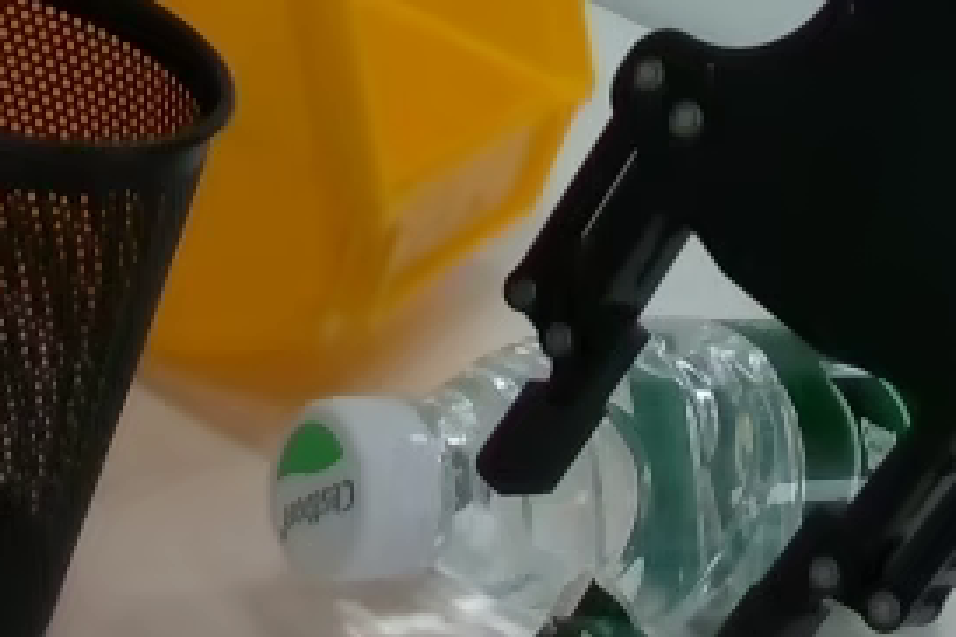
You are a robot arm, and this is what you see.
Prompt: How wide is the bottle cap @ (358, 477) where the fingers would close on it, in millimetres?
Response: roughly 32 millimetres

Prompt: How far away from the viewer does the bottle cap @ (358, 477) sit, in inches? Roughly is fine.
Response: Approximately 15 inches.

